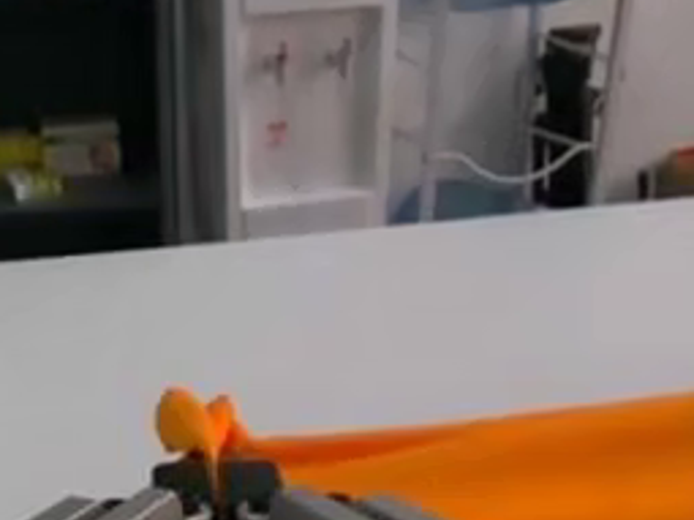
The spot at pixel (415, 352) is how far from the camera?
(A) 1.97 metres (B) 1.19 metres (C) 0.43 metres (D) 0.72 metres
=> (C) 0.43 metres
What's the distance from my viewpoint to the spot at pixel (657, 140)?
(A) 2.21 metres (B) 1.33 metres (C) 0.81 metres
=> (A) 2.21 metres
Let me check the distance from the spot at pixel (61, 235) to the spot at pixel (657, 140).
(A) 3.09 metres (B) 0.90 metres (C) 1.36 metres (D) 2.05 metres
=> (C) 1.36 metres
